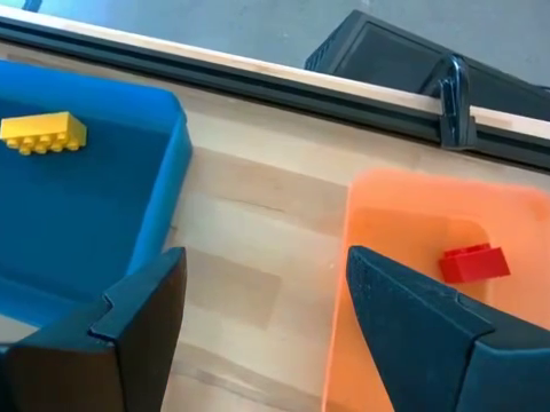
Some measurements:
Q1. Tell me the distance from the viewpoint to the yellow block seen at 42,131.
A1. It's roughly 30.4cm from the lens.

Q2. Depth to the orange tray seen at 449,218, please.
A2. 30.3cm.

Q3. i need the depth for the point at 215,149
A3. That's 33.0cm.

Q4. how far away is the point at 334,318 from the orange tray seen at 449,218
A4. It's about 12.0cm.

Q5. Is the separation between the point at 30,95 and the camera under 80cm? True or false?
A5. true

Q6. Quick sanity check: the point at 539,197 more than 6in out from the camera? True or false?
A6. true

